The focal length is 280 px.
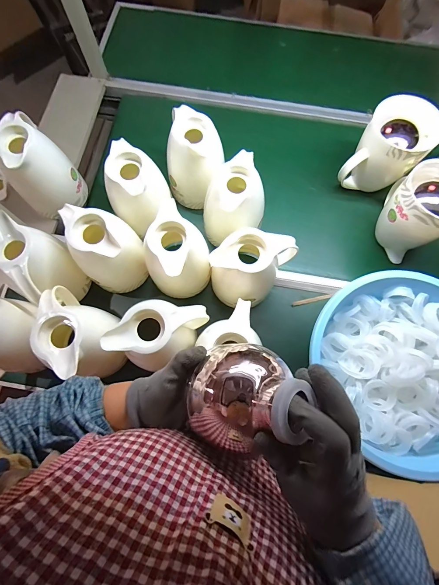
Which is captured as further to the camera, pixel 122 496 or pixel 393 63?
pixel 393 63

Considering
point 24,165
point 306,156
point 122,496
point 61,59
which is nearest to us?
point 122,496

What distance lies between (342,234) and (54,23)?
2.380m

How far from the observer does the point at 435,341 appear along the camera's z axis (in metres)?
0.549

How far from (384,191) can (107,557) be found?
90.2 cm

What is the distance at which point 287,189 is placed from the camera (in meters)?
0.801

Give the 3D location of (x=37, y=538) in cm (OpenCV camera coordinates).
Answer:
(-11.7, 15.9, 18.1)

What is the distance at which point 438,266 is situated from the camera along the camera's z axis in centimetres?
78.3

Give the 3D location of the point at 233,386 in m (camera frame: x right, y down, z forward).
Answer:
(0.016, 0.106, 0.319)

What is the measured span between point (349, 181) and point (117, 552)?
35.17 inches

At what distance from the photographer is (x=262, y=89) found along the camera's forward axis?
3.407ft

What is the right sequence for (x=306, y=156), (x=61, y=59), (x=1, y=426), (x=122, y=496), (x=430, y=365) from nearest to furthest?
(x=122, y=496) < (x=1, y=426) < (x=430, y=365) < (x=306, y=156) < (x=61, y=59)

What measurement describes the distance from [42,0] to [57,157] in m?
2.008

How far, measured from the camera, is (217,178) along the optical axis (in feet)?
1.967

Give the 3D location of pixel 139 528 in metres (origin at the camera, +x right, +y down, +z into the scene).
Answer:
(-0.059, 0.176, 0.209)

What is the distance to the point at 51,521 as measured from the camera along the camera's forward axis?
0.193m

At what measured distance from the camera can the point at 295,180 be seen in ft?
2.636

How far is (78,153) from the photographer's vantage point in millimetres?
808

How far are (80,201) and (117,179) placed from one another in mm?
231

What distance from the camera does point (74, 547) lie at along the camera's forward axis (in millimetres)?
183

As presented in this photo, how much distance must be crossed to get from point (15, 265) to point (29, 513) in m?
0.449

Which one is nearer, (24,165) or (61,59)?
(24,165)

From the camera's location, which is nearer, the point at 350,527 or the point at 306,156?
the point at 350,527
